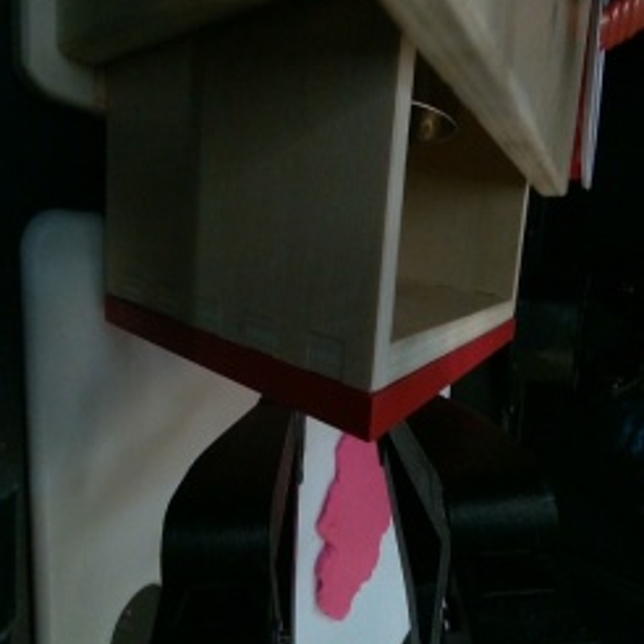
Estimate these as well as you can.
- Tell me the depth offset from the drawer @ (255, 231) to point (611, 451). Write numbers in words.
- Forty-three centimetres.
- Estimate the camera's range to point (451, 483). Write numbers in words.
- Seven centimetres.
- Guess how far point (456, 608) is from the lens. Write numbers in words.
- Seven centimetres.
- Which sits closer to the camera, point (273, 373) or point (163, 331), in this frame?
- Point (273, 373).
